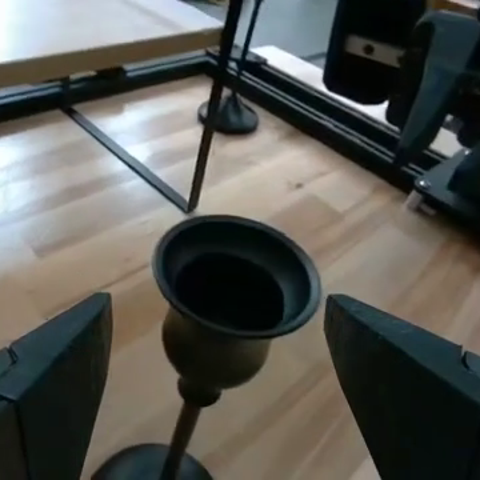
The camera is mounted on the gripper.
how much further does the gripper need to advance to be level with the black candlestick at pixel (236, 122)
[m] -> Approx. 0.386 meters.
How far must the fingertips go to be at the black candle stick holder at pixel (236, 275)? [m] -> It measures 0.012 meters.
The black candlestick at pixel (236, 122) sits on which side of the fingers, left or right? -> The black candlestick at pixel (236, 122)? right.
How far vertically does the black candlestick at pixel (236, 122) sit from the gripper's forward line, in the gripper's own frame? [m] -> Jog 0.020 meters up.
